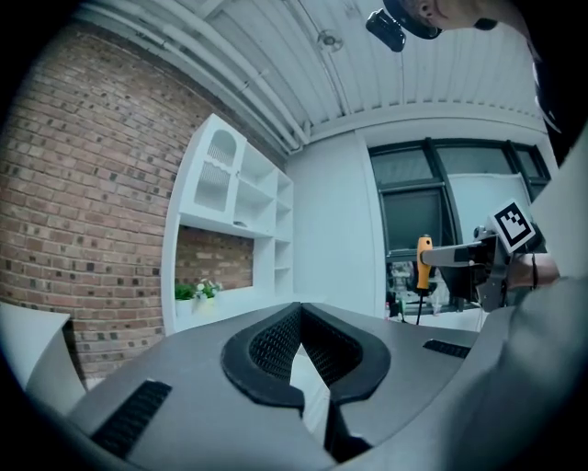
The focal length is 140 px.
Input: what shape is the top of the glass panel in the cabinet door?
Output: arched, rounded at the top
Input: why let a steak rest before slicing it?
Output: Resting helps the meat hold on to its juices instead of losing them when it's cut.
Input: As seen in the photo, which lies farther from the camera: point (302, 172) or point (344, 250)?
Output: point (302, 172)
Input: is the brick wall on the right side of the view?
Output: no, it's on the left
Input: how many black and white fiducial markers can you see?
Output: just one
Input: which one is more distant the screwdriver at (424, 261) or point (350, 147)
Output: point (350, 147)
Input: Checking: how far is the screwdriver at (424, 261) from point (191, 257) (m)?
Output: 1.10 metres
